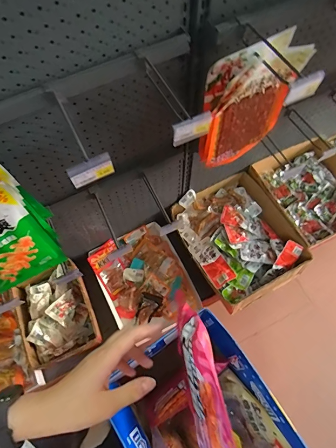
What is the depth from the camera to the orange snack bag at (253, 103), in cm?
69.1
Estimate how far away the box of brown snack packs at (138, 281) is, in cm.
112.9
